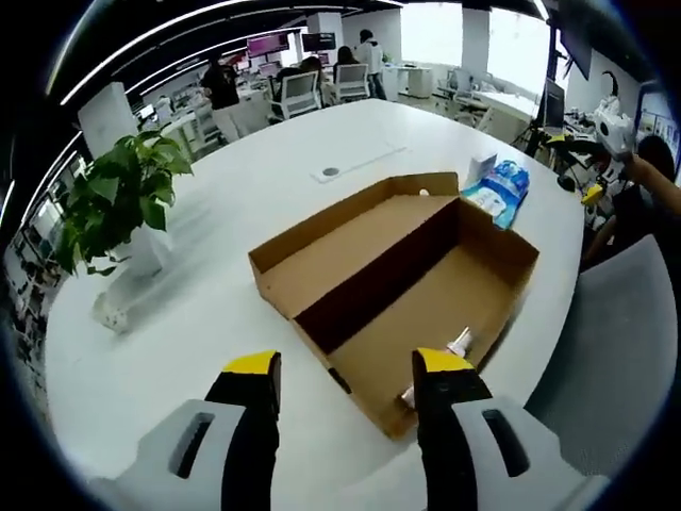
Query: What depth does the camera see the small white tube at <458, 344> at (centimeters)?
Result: It's about 23.0 centimeters away.
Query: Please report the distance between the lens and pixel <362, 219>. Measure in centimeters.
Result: Estimated at 37.3 centimeters.
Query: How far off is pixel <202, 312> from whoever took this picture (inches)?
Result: 12.1 inches or so.
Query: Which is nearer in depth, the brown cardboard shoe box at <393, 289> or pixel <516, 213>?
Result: The nearer one is the brown cardboard shoe box at <393, 289>.
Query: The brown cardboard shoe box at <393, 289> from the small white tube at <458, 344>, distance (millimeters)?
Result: Best guess: 118 millimeters.
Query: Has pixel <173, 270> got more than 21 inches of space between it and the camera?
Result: no
